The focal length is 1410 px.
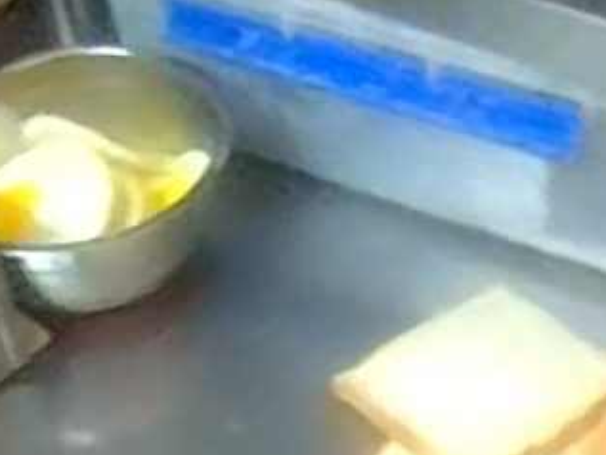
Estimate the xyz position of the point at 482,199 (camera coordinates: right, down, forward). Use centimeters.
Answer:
(11.5, -1.8, 89.4)

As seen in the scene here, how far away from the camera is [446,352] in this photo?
29.23 inches

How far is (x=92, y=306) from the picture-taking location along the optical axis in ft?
2.67

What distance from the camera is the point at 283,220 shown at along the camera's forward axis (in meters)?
0.84

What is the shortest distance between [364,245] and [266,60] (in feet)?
0.42

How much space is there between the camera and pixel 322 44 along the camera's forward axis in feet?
2.57

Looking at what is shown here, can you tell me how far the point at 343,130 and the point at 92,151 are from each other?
15.4cm

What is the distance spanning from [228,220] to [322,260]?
60 millimetres

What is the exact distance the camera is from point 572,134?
2.352 ft

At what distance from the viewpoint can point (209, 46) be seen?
82.7 cm

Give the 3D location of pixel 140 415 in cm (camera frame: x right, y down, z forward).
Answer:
(-9.2, 10.7, 79.5)

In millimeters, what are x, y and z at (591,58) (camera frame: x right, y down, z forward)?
(140, -82, 682)

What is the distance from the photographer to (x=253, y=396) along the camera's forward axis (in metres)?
0.81

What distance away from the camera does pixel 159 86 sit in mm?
838

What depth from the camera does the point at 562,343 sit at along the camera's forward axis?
2.429ft
